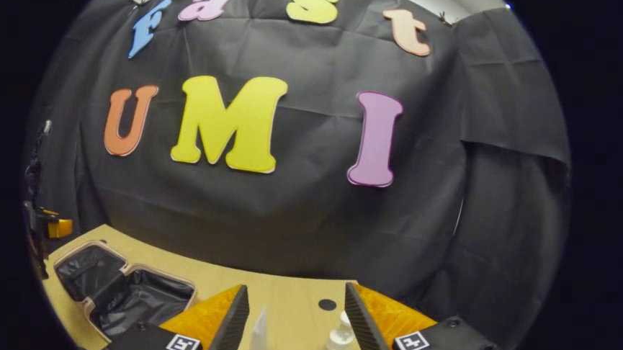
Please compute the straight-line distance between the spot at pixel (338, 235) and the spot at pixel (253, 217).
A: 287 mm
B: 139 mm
A
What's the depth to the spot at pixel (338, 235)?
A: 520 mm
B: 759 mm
B
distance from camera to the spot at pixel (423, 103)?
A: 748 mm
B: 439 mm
A
